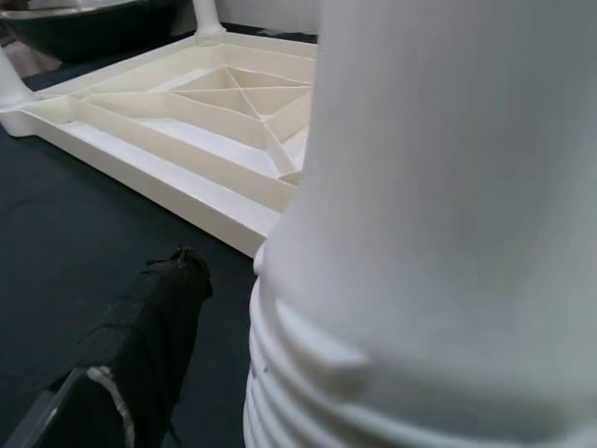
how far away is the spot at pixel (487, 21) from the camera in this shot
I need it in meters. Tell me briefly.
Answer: Seen from the camera, the spot at pixel (487, 21) lies at a depth of 0.087 m.
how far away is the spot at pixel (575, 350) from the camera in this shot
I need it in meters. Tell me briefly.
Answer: Seen from the camera, the spot at pixel (575, 350) lies at a depth of 0.072 m.
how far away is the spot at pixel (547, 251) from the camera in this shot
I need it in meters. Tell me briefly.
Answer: Seen from the camera, the spot at pixel (547, 251) lies at a depth of 0.072 m.
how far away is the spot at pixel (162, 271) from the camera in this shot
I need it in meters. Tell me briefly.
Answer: Seen from the camera, the spot at pixel (162, 271) lies at a depth of 0.083 m.
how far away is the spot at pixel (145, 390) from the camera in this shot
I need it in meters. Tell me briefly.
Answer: Seen from the camera, the spot at pixel (145, 390) lies at a depth of 0.066 m.
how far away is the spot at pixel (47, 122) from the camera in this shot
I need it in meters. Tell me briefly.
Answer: Seen from the camera, the spot at pixel (47, 122) lies at a depth of 0.395 m.
